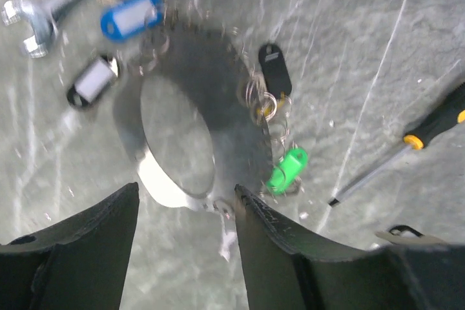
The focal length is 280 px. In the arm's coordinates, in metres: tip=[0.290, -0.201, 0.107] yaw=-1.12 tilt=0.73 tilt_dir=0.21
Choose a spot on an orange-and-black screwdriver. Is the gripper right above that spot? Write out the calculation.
Orange-and-black screwdriver: pixel (452, 112)
Where the gripper would land: (168, 157)
Offset right in the picture: about 0.264 m
Offset up in the picture: about 0.039 m
Picture right, in the arm's axes = (cos(yaw), sin(yaw)) = (cos(-1.12), sin(-1.12)) = (0.436, -0.900)
Picture up, in the arm's axes = (-sin(yaw), cos(yaw)) = (0.900, 0.436)
Move = offset right * picture right + offset up * picture up = 0.264 * (0.436, -0.900) + 0.039 * (0.900, 0.436) = (0.150, -0.221) m
New position = tip + move = (0.290, -0.201) + (0.150, -0.221) = (0.440, -0.422) m
Distance to move = sqrt(0.150^2 + (-0.221)^2) = 0.267 m
Lined up (within 0.02 m)? 0.267 >= 0.02, so no
